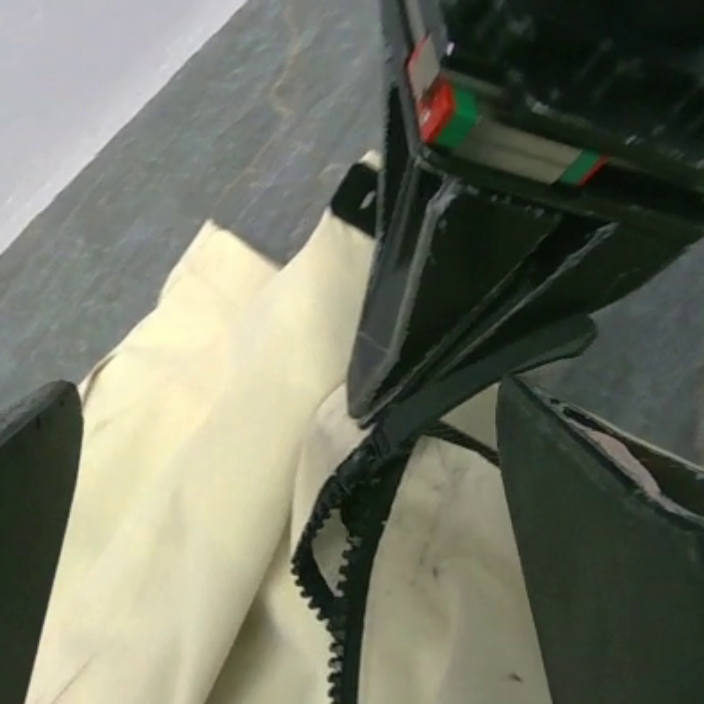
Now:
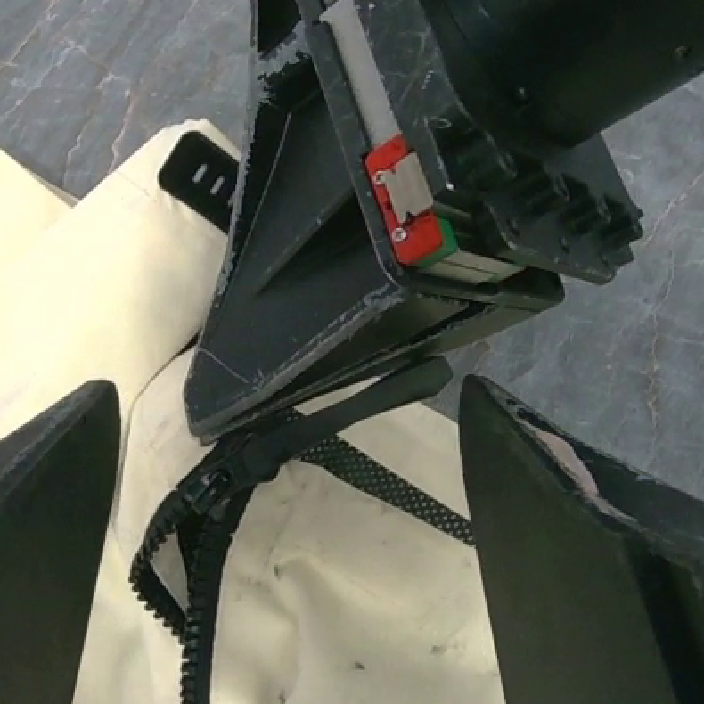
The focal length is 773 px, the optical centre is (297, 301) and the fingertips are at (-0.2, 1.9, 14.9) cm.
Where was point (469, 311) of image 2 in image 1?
[573, 231]
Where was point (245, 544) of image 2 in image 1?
[398, 533]
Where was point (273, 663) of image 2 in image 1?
[426, 668]
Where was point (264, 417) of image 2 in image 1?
[407, 388]
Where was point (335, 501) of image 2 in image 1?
[489, 490]
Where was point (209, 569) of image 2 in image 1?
[361, 557]
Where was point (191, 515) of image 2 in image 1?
[343, 498]
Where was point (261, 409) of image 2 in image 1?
[400, 378]
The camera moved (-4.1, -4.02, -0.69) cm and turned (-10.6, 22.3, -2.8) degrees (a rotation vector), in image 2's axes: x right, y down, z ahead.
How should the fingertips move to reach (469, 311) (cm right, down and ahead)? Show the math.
Same point in image 1: (573, 231)
Lens distortion: small
Corrected for the turn = (573, 231) rotated by (10.6, -22.3, 2.8) degrees = (271, 96)
Parallax in y = 96 − 311 = -215 px
Pixels from centre = 96 − 301 = -205 px
Depth = (focal length × move down − pixels from centre × move ahead) ÷ parallax = (773 × (-4.02) − (-205) × (-0.69)) ÷ (-215) = (-3107.46 − 141.45) ÷ (-215) = -3248.91 ÷ (-215) = 15.1 cm
Right of the camera = (x − centre x) × depth ÷ focal length = (469 − 297) × 15.1 ÷ 773 = 3.4 cm
Down from the camera = (y − centre y) × depth ÷ focal length = (311 − 301) × 15.1 ÷ 773 = 0.2 cm
Offset = (right, down, depth) − fingertips = (3.4, 0.2, 15.1) − (-0.2, 1.9, 14.9) = (3.6, -1.7, 0.2) cm
If I closed now, would that point be between the fingertips? maybe
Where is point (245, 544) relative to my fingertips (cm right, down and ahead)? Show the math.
Same point in image 1: (398, 533)
Lens distortion: small
Corrected for the turn = (398, 533) rotated by (10.6, -22.3, 2.8) degrees = (85, 383)
Parallax in y = 383 − 544 = -161 px
Pixels from centre = 383 − 301 = 82 px
Depth = (focal length × move down − pixels from centre × move ahead) ÷ parallax = (773 × (-4.02) − 82 × (-0.69)) ÷ (-161) = (-3107.46 − (-56.58)) ÷ (-161) = -3050.88 ÷ (-161) = 18.9 cm
Right of the camera = (x − centre x) × depth ÷ focal length = (245 − 297) × 18.9 ÷ 773 = -1.3 cm
Down from the camera = (y − centre y) × depth ÷ focal length = (544 − 301) × 18.9 ÷ 773 = 5.9 cm
Offset = (right, down, depth) − fingertips = (-1.3, 5.9, 18.9) − (-0.2, 1.9, 14.9) = (-1.1, 4.0, 4.0) cm
If I closed now, would that point be between the fingertips? no
